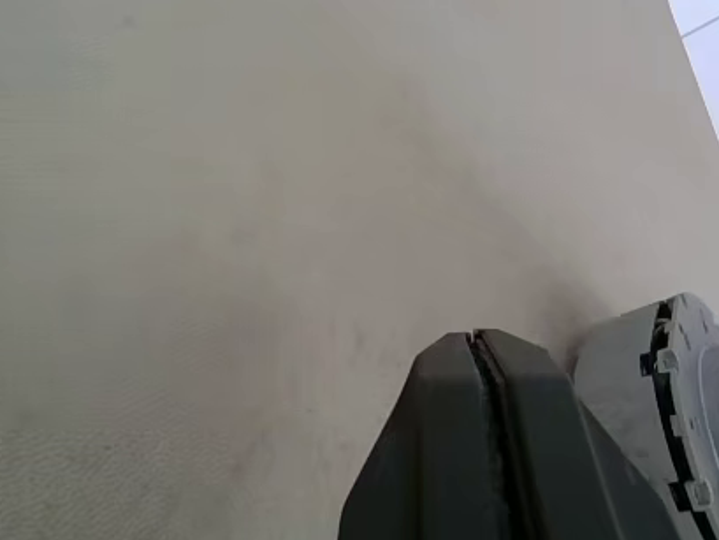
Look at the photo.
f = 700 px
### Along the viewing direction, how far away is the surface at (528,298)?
Around 201 mm.

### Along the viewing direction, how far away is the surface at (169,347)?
Around 106 mm.

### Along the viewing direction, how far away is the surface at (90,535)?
Around 87 mm.

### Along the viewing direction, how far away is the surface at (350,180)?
Around 157 mm.

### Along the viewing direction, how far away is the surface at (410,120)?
Around 188 mm.

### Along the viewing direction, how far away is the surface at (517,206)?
Around 221 mm.

